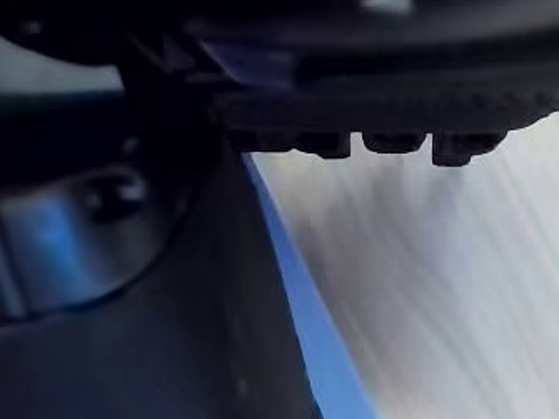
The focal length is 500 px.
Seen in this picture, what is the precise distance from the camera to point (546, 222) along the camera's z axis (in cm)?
19.8

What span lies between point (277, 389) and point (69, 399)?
25 millimetres

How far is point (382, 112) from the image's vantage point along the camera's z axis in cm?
7.0

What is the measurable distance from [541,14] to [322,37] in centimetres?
2.1

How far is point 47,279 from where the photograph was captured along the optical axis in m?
0.045

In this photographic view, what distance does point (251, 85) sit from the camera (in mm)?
63

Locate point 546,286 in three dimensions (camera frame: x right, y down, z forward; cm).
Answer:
(11.5, 3.3, 20.4)

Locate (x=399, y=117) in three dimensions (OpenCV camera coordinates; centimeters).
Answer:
(1.7, -1.3, 7.3)

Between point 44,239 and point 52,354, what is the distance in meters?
0.012

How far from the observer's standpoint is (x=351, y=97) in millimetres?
65

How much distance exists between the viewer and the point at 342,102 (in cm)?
6.7

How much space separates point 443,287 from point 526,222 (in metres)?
0.057

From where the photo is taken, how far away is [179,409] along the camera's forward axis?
0.160ft

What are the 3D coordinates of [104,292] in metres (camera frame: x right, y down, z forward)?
(-0.016, 0.008, 0.046)

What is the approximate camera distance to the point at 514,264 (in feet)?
0.700

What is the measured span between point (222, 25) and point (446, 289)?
0.724 ft

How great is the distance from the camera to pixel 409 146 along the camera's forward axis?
0.328 feet

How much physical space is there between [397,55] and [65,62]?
0.111ft
